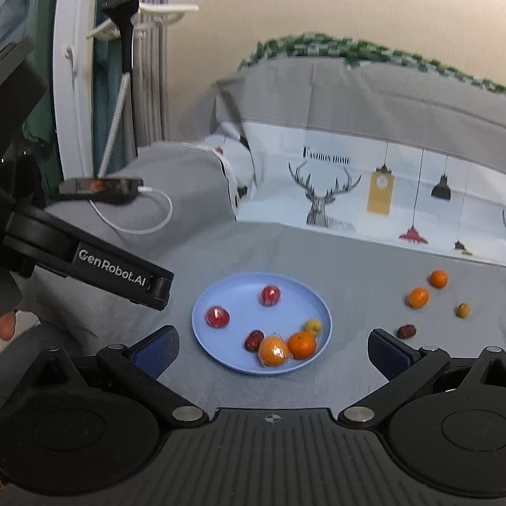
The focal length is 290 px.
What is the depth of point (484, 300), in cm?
48.0
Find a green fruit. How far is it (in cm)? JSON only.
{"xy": [462, 310], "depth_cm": 44.3}
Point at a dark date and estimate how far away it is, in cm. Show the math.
Position in the image: (254, 340)
Opposite edges: (248, 351), (259, 330)
Span in the image = sqrt((259 - 248)**2 + (351 - 330)**2) = 24 px
Physical span ~ 3.2 cm
Depth = focal length * physical span / span in the image = 290 * 3.2 / 24 = 38.7 cm
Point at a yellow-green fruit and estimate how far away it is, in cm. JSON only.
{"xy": [313, 326], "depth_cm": 40.5}
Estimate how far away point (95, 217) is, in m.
0.357
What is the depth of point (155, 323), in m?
0.394
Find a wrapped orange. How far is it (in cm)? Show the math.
Position in the image: (273, 351)
Opposite edges: (265, 338), (280, 365)
Span in the image = sqrt((280 - 265)**2 + (365 - 338)**2) = 31 px
Physical span ~ 3.9 cm
Depth = focal length * physical span / span in the image = 290 * 3.9 / 31 = 36.5 cm
